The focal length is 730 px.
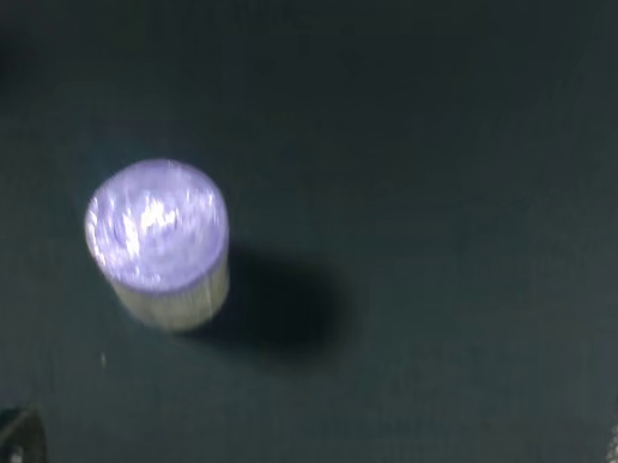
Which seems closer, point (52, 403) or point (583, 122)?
point (52, 403)

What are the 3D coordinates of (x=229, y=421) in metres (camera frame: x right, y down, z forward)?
(-0.046, 0.111, 0.423)

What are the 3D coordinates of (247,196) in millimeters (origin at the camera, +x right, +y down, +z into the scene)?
(-39, -22, 460)

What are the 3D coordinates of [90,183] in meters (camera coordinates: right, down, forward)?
(-0.134, -0.029, 0.450)

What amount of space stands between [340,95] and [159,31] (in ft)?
0.413

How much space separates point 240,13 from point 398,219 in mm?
175

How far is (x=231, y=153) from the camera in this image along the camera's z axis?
1.532 ft

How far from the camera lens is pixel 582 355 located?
18.11 inches

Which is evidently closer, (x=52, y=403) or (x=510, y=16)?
(x=52, y=403)

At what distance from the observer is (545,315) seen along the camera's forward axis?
464 millimetres

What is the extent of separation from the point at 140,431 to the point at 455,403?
0.187 m

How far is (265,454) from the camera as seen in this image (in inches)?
16.57

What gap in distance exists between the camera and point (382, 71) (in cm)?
49.6

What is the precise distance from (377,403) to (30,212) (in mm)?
238

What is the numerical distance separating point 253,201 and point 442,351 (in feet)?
0.492

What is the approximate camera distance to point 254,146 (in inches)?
18.50

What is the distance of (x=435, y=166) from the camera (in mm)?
482

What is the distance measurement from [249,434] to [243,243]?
11.5 centimetres

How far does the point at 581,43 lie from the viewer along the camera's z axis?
0.521m

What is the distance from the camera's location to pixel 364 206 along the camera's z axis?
1.536ft
